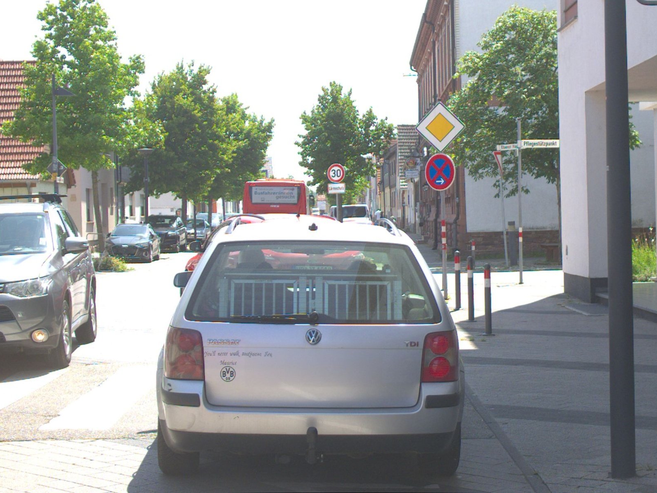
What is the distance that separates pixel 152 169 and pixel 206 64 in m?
6.33

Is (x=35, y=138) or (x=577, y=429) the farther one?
(x=35, y=138)

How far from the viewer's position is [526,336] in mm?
16526

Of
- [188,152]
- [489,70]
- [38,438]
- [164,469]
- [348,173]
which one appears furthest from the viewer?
[188,152]

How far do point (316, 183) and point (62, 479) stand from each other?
46.7 meters

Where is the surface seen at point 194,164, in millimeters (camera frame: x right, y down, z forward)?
(-6400, -3875, 66979)

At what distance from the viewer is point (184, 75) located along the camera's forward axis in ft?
225

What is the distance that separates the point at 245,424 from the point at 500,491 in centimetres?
159

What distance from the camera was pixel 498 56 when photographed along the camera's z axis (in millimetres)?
37270

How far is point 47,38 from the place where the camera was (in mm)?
45822

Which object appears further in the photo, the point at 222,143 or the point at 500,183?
the point at 222,143

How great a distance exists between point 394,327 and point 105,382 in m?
6.03

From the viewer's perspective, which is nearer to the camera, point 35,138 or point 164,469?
point 164,469

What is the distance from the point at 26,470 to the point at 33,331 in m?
5.12

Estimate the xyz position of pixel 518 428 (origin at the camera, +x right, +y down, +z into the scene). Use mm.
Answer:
(1332, 1272, 9871)

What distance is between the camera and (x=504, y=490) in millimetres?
7415

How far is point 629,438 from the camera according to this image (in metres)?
9.20

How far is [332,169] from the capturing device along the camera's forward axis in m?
45.6

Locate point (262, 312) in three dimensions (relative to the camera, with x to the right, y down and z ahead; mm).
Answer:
(-347, 346, 7410)

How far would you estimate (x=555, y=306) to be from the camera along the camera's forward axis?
21.1 meters

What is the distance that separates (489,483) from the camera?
8.04 m

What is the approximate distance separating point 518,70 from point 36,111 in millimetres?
16657

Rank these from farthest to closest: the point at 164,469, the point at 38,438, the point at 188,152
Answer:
the point at 188,152
the point at 38,438
the point at 164,469
